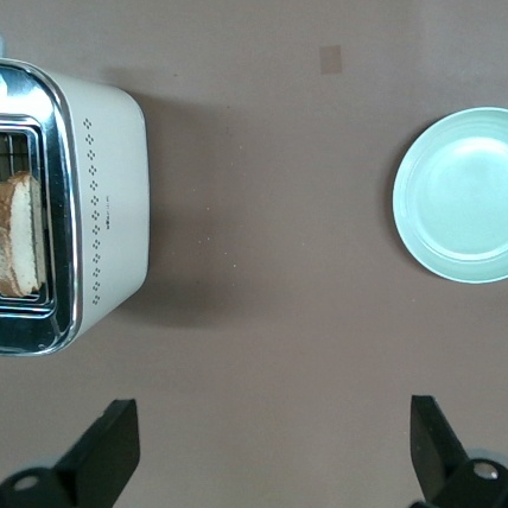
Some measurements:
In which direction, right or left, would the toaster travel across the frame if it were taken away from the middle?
left
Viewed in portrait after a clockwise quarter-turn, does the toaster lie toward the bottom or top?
top
